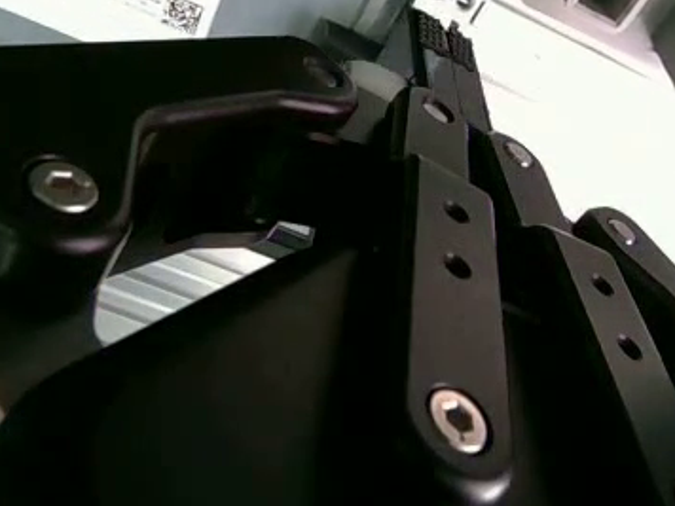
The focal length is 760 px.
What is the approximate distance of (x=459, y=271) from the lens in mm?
92

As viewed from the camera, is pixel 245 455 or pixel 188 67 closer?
pixel 245 455

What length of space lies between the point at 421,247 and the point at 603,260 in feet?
0.12

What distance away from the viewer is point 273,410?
2.82 inches

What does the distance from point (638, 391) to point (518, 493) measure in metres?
0.02

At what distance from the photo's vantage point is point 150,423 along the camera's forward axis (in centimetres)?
6.5

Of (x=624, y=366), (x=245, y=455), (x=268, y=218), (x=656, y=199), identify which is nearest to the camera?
(x=245, y=455)

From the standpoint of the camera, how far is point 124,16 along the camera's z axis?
0.21 meters

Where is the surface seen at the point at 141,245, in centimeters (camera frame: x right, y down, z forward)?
(-2.6, -0.1, 10.1)

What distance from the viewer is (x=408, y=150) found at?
11.2 centimetres

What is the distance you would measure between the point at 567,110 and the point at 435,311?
344 mm

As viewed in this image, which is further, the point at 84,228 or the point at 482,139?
the point at 482,139

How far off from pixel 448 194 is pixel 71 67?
0.167ft

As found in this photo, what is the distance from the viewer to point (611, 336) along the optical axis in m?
0.09

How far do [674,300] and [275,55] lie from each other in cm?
7.2

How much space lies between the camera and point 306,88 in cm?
11.1

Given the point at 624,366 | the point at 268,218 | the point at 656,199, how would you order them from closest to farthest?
the point at 624,366
the point at 268,218
the point at 656,199

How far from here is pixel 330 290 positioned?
8.8 centimetres

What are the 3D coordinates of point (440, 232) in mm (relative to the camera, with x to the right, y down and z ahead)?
(13, -3, 94)

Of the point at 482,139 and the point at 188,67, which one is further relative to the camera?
the point at 482,139

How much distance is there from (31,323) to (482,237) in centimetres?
5.5

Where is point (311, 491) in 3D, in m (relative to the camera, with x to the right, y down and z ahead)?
(-0.002, 0.021, 0.067)

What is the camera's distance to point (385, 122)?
0.414 feet
